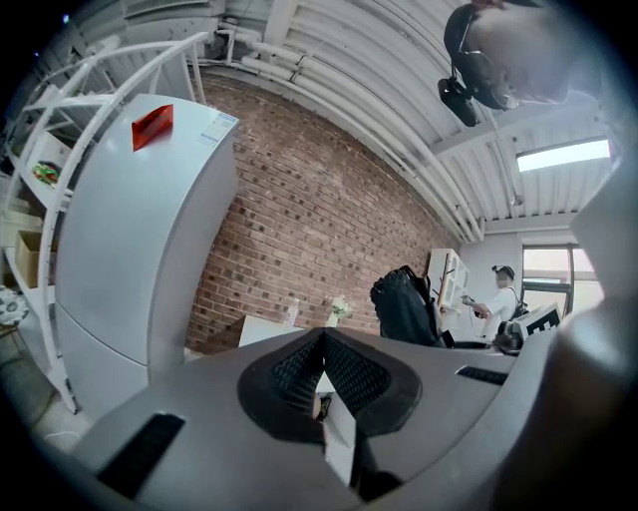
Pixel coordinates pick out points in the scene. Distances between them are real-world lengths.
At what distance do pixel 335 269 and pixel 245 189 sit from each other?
0.867 m

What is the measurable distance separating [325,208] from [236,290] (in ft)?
2.814

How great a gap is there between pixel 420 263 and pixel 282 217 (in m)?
1.654

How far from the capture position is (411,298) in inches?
8.30

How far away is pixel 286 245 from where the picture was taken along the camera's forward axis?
1007 millimetres

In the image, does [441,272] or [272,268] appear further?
[441,272]

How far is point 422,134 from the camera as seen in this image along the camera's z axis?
48.51 inches

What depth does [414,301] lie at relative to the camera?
0.208 metres

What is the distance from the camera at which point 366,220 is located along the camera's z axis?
50.88 inches

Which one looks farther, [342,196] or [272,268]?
[342,196]

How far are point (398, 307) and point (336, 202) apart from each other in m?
1.075

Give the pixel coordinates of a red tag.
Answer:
(152, 125)

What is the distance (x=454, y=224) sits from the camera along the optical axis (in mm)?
1871

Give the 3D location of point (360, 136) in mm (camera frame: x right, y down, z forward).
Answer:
(390, -1167, 1255)

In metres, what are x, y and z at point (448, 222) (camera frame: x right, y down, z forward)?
(2.043, -0.503, 1.979)

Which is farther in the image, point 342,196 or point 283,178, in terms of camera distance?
point 342,196

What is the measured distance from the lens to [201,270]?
720 millimetres

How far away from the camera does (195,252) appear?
21.50 inches
